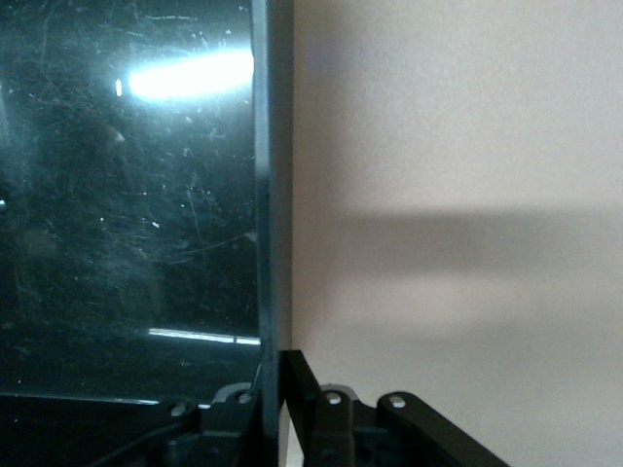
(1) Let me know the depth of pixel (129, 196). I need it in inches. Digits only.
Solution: 7.8
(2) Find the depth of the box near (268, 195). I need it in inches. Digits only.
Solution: 4.0
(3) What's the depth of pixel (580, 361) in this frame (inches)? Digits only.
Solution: 7.1
